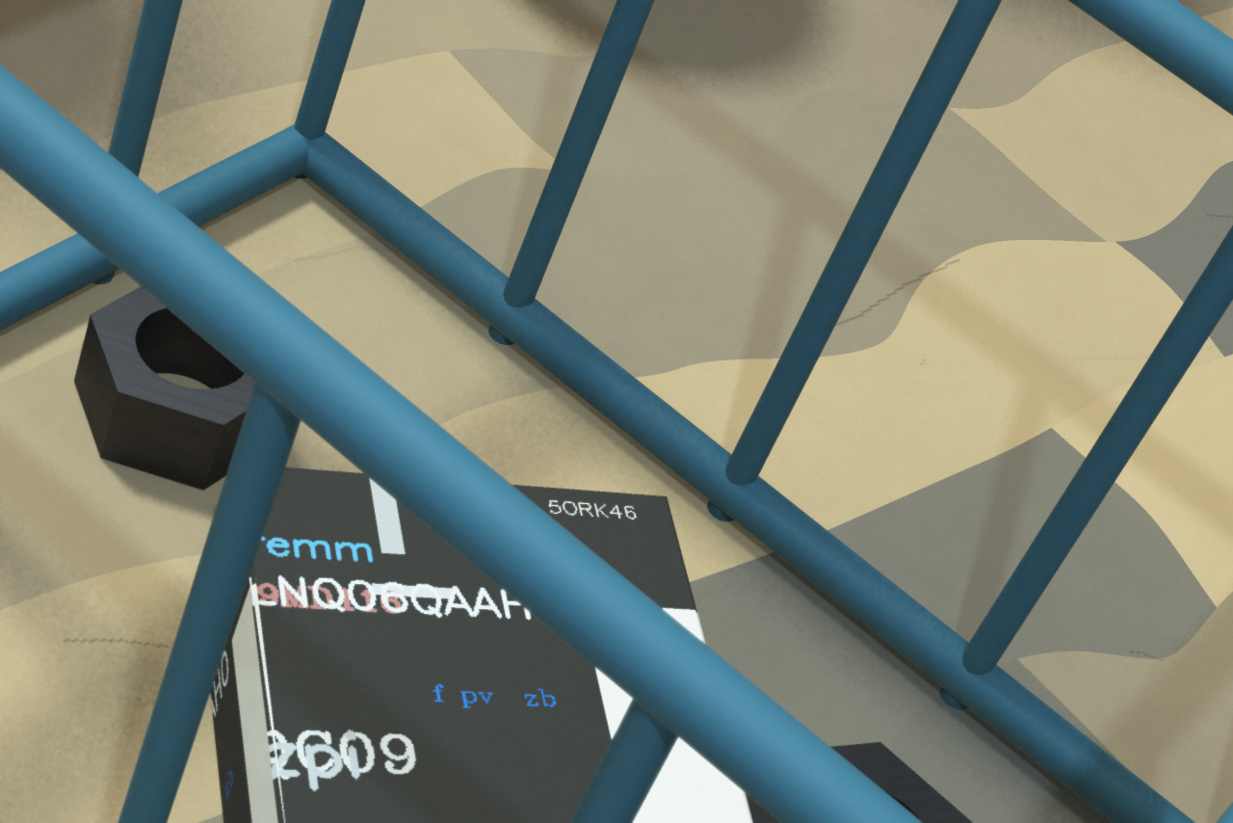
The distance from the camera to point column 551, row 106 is 57 centimetres.
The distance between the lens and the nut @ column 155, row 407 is 44 centimetres.
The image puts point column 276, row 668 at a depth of 39 centimetres.
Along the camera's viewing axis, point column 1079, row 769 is 46 centimetres out.
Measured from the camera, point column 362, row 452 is 28 centimetres away.
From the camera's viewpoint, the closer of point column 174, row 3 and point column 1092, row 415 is point column 174, row 3.
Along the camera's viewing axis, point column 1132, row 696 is 49 centimetres out.
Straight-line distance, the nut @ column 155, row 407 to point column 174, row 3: 7 centimetres.
